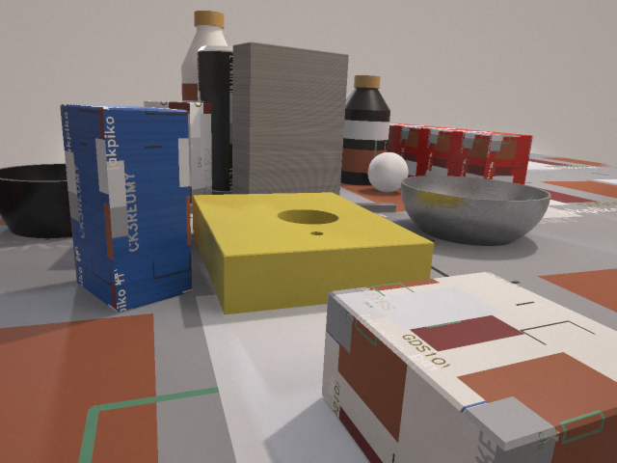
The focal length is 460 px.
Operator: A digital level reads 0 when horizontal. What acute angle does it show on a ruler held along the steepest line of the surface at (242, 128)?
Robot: about 90 degrees
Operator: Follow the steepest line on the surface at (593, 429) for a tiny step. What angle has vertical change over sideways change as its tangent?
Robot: about 90 degrees
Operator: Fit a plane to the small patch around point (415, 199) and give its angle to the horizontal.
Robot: about 82 degrees
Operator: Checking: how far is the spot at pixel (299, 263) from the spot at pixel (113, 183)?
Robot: about 81 mm
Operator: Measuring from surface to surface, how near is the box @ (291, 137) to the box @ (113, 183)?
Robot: about 163 mm
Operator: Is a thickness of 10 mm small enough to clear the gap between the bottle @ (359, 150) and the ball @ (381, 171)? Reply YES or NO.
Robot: YES
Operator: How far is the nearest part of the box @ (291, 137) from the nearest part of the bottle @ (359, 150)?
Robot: about 70 mm
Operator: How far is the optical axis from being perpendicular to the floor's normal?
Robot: about 15 degrees
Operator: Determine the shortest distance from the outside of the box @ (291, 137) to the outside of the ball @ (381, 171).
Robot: about 50 mm
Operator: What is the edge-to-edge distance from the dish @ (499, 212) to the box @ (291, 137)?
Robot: about 90 mm
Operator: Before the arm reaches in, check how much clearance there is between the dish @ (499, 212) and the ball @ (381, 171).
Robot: about 90 mm
